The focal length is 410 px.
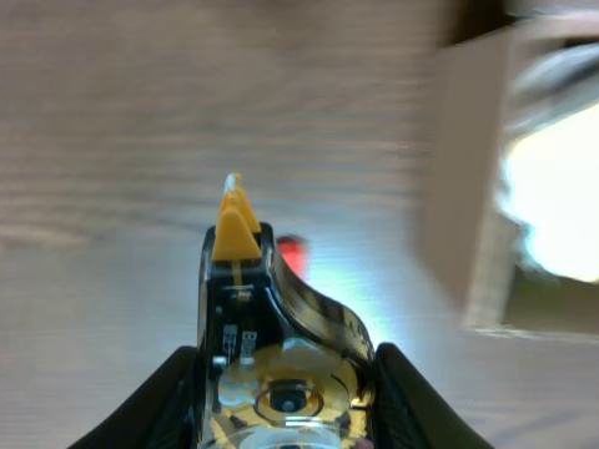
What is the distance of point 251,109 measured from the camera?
10.11 inches

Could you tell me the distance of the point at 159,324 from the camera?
0.300 meters

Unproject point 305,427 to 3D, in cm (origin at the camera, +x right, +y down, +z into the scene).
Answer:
(0.1, 3.9, 7.8)

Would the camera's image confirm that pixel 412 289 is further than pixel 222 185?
Yes

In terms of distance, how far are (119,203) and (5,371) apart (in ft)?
0.568

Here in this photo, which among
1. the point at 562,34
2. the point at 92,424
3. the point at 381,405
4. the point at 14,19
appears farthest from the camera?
the point at 92,424

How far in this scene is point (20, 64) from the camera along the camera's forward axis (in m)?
0.241

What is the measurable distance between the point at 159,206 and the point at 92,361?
0.140 meters

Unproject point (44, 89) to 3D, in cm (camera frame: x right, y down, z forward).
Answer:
(-16.1, -8.6, 24.6)

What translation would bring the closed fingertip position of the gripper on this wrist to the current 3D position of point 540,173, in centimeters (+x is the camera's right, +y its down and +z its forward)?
(10.7, -5.5, 8.0)

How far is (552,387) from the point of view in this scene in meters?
0.334

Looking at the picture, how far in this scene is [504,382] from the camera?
33.1cm

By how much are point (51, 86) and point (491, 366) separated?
37.4cm

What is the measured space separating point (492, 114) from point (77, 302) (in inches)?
11.48

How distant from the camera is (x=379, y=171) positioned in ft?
0.897

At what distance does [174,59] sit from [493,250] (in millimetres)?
208

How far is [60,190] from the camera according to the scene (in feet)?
0.870

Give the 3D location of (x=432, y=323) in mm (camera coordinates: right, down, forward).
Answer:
(100, 75, 311)

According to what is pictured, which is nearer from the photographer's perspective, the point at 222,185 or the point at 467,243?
the point at 467,243

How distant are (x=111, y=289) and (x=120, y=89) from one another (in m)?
0.141

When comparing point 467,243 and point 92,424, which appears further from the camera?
point 92,424

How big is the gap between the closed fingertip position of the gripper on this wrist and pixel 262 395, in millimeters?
18

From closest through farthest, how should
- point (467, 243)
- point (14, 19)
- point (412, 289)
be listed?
point (467, 243) < point (14, 19) < point (412, 289)

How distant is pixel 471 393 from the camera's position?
1.091 feet

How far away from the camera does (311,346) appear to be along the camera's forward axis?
7.7 cm

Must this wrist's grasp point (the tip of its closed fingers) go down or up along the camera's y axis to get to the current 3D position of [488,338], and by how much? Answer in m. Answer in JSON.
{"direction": "down", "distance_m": 0.054}

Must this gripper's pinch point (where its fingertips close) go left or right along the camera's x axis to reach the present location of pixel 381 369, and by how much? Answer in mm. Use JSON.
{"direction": "right", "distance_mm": 22}
